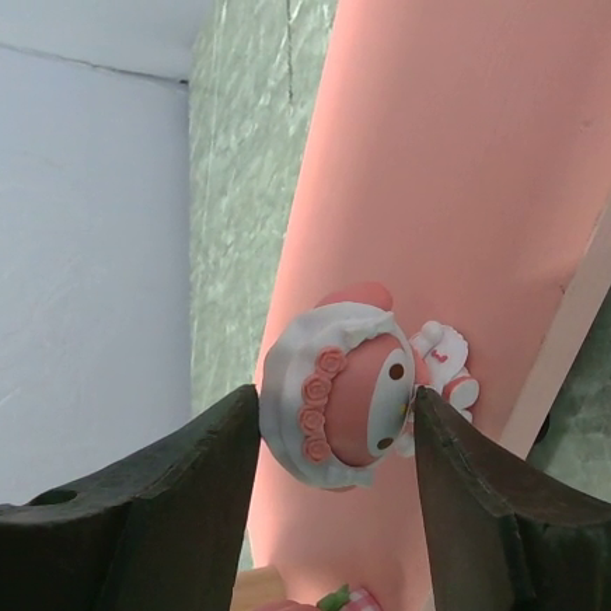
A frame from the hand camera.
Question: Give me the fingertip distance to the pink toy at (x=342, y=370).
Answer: ~1.5cm

